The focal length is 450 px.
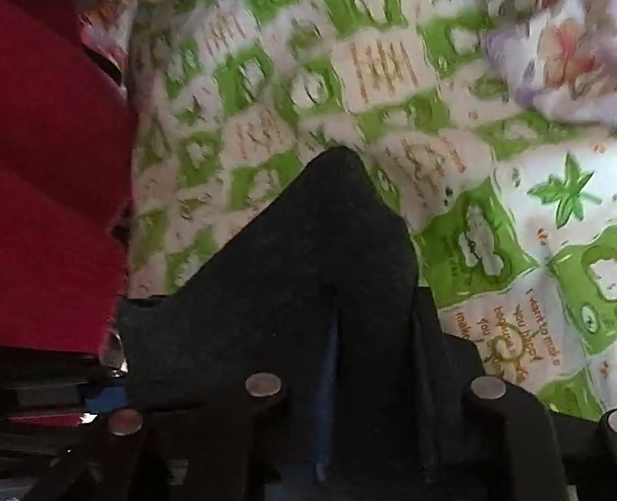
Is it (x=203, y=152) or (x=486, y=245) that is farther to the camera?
(x=203, y=152)

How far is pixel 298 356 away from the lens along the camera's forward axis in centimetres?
9.8

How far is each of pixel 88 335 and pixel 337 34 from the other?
0.831ft

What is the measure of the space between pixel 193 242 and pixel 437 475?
0.202 meters

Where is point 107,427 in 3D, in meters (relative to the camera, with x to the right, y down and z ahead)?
(-0.038, 0.034, 0.074)

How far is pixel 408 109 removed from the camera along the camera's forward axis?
0.671 ft

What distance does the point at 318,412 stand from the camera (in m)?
0.082

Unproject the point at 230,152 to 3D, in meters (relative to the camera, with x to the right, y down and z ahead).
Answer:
(-0.047, -0.056, 0.260)

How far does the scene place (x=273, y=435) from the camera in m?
0.077

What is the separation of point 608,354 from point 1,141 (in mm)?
350

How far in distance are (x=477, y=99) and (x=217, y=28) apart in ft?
0.580

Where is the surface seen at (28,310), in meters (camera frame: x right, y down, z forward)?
(-0.186, 0.046, 0.257)

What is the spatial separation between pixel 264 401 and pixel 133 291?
9.04 inches

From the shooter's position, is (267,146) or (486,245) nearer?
(486,245)

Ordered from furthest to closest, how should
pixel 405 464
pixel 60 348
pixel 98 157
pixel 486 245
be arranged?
pixel 98 157
pixel 60 348
pixel 486 245
pixel 405 464

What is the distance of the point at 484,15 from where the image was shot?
0.203 m

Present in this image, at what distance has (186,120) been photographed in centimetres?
29.1

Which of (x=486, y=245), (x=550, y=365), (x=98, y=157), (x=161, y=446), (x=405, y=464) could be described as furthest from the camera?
(x=98, y=157)

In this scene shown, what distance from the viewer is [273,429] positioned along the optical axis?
0.078 m

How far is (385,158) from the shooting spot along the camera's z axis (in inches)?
7.58

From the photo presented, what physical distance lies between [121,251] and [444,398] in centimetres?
27.5

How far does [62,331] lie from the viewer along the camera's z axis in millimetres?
275

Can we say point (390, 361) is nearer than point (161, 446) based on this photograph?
No
